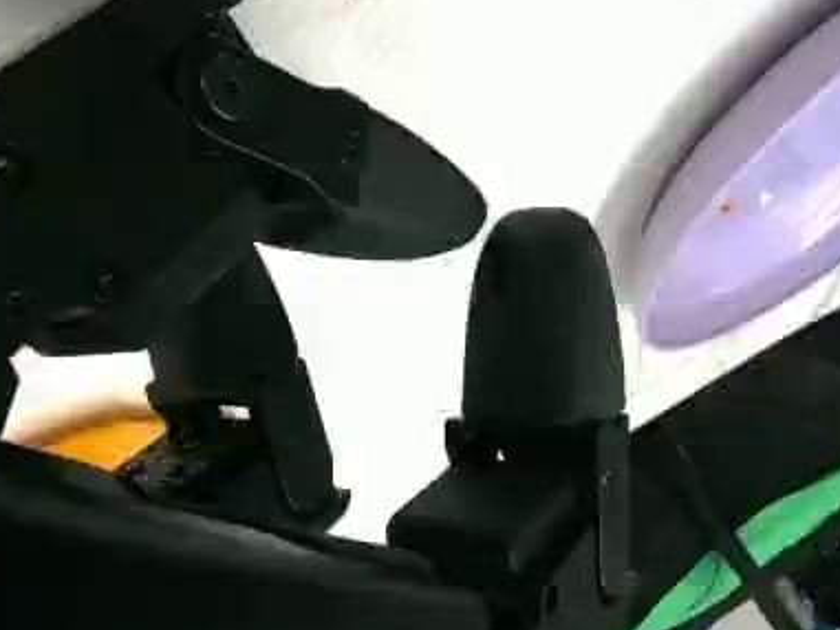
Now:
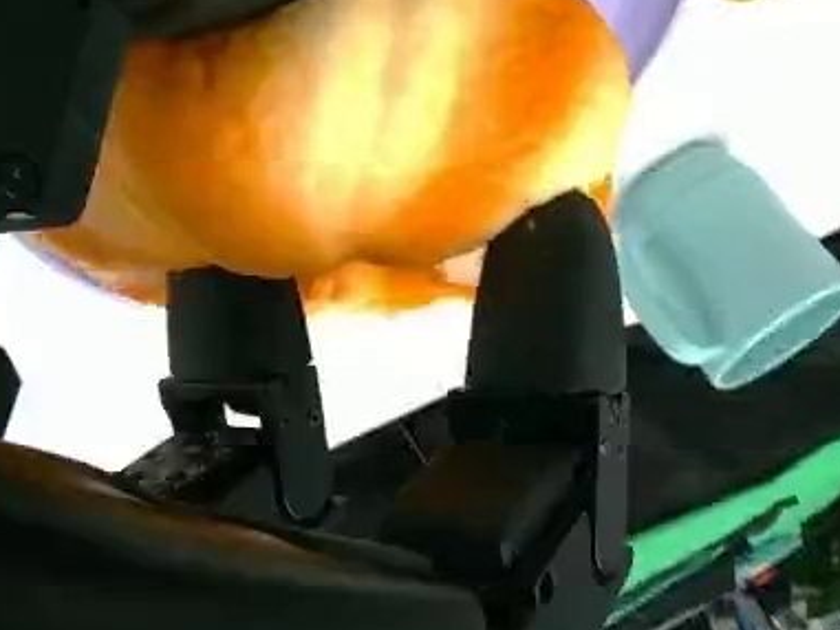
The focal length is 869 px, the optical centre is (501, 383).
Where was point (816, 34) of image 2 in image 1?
out of view
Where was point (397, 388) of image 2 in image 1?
[708, 367]
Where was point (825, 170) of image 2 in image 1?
out of view
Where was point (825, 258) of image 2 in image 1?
out of view
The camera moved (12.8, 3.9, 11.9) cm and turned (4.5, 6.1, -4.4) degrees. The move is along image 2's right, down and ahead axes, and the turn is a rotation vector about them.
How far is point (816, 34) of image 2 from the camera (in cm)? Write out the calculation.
Match in image 1: out of view, so can't triangulate
Depth ≈ 38.4 cm
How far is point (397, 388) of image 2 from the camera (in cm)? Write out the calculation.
Match in image 1: (708, 367)
Lens distortion: small
Without the rotation = (708, 367) rotated by (-4.5, -6.1, 4.4) degrees = (611, 447)
Shift in x = 611 − 397 = 214 px
Pixels from centre = 611 − 501 = 110 px
Depth = (focal length × move right − pixels from centre × move ahead) / shift = (869 × 12.8 − 110 × 11.9) / 214 = (11123.2 − 1309) / 214 = 9814.2 / 214 = 45.9 cm
